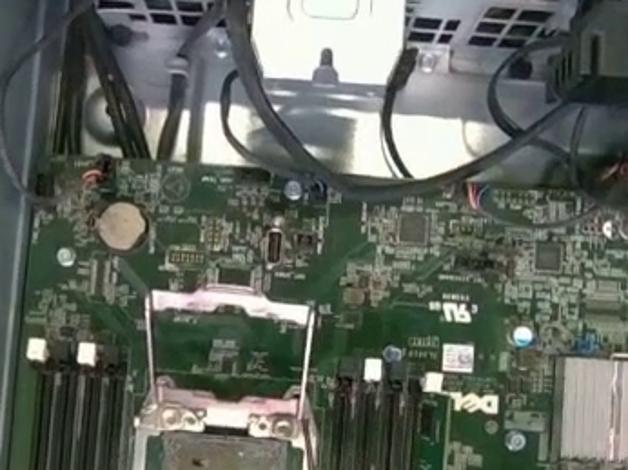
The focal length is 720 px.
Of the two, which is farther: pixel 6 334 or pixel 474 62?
pixel 474 62

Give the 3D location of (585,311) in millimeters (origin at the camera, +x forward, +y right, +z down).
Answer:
(307, 114, 32)

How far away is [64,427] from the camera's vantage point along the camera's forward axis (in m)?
0.289

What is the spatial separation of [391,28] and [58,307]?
0.175 m

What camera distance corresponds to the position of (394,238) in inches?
12.17

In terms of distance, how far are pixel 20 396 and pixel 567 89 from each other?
244 millimetres

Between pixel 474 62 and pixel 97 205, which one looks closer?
pixel 97 205

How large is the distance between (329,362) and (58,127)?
0.160 metres

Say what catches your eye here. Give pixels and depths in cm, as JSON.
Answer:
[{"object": "cpu cover", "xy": [224, 336], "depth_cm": 30.0}]

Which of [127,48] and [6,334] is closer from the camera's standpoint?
[6,334]

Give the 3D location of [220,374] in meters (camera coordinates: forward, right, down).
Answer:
(0.297, -0.039, 0.059)

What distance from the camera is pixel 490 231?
311 millimetres

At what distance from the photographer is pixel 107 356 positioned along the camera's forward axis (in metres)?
0.280

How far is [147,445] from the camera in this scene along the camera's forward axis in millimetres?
290

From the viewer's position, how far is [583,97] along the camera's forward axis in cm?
26.6

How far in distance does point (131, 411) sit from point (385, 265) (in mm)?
123

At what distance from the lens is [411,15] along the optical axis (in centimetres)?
30.3

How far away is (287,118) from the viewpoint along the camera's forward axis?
0.330 metres
